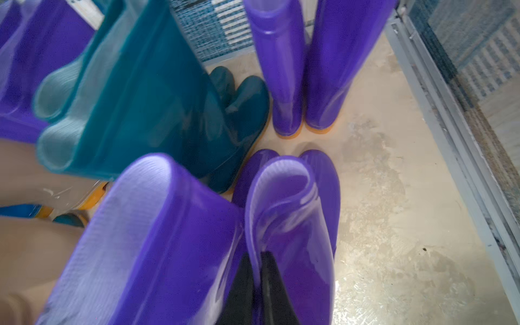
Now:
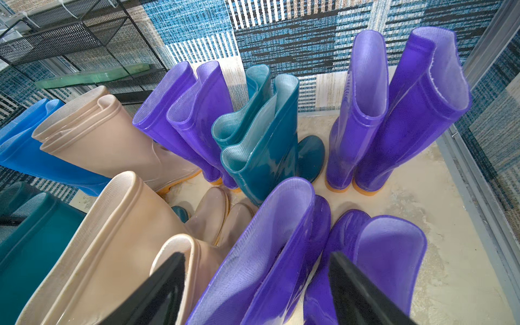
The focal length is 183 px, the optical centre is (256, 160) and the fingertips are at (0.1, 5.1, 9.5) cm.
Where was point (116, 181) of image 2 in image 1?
out of view
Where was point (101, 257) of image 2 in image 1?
out of view
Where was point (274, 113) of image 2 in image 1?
[118, 47]
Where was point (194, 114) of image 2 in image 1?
[17, 82]
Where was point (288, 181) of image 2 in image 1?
[132, 168]
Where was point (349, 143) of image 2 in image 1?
[267, 71]
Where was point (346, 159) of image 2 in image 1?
[278, 97]
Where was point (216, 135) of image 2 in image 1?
[43, 110]
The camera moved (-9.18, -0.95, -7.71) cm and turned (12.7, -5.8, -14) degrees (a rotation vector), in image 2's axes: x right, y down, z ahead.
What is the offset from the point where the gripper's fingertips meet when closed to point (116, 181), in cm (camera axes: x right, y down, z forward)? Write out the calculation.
Match in image 1: out of view, so can't triangulate
Depth ≈ 24.5 cm
Right of the camera ≈ -18.8 cm
Down from the camera ≈ 2.5 cm
From the fingertips = (right, down, depth) - fingertips = (-18.8, 2.5, 24.5) - (0.1, 5.1, 9.5) = (-18.9, -2.6, 15.0) cm
Is that point where the fingertips would close? no
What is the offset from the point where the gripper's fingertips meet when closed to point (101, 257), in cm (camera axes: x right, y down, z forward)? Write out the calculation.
Match in image 1: out of view, so can't triangulate
Depth ≈ 20.7 cm
Right of the camera ≈ -17.6 cm
Down from the camera ≈ 10.3 cm
From the fingertips = (right, down, depth) - fingertips = (-17.6, 10.3, 20.7) - (0.1, 5.1, 9.5) = (-17.7, 5.2, 11.2) cm
Is that point where the fingertips would close? no
